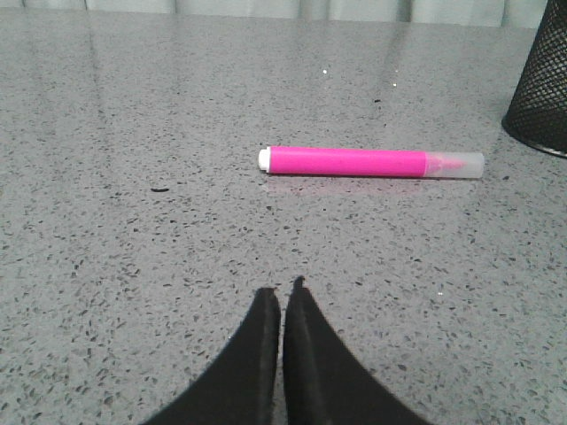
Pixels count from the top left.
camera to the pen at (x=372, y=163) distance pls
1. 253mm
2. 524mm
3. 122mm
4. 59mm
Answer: 1.
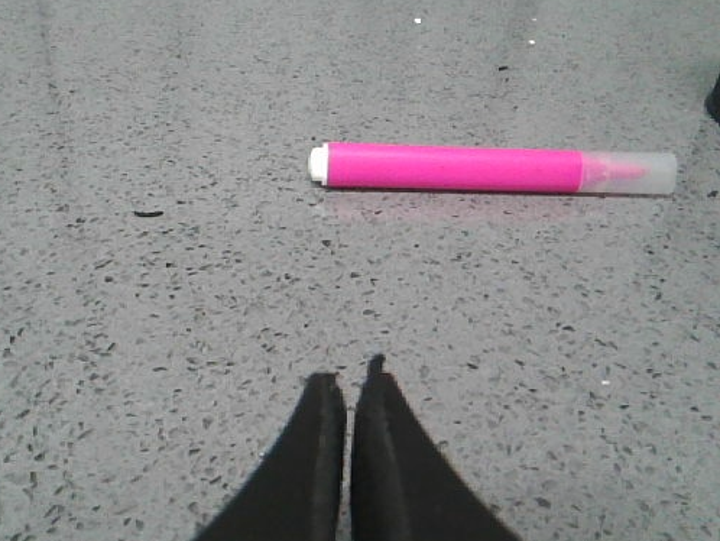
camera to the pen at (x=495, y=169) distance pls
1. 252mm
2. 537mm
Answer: 1.
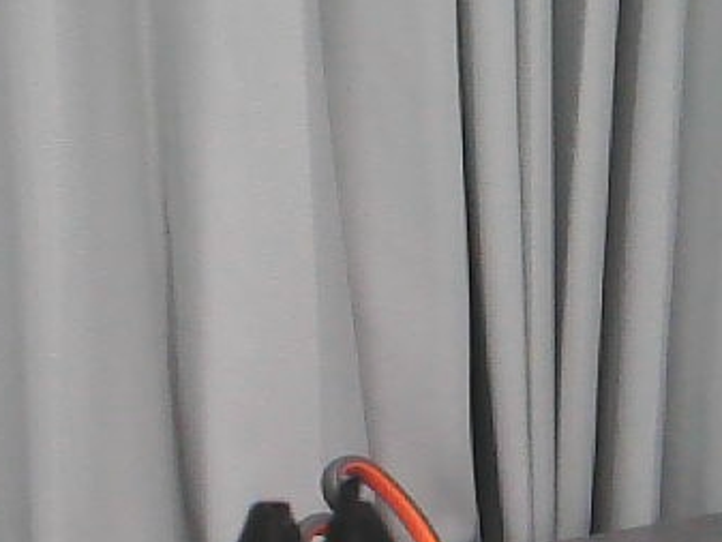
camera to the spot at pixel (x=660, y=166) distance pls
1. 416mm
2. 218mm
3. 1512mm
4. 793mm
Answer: 4.
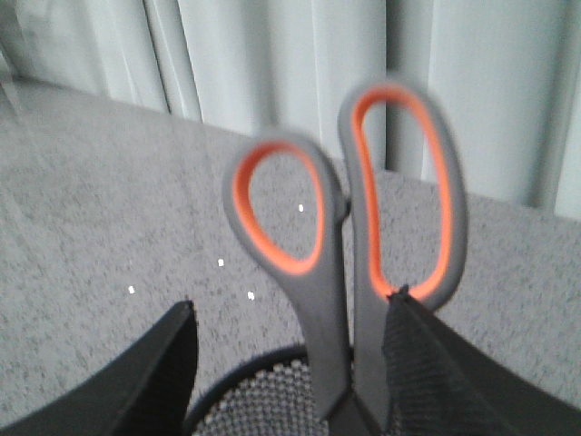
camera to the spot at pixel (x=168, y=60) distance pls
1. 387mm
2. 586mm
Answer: 2.
